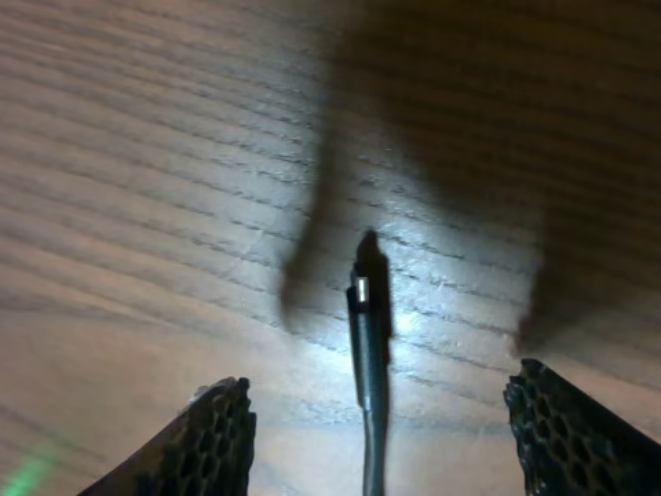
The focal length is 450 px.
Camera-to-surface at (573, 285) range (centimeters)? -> 8.9
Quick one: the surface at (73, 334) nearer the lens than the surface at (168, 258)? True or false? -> False
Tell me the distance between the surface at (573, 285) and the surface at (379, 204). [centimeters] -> 4.4
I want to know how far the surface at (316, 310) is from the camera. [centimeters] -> 10.8
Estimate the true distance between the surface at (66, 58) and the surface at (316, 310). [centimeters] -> 7.4
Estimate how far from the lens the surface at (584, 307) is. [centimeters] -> 9.0
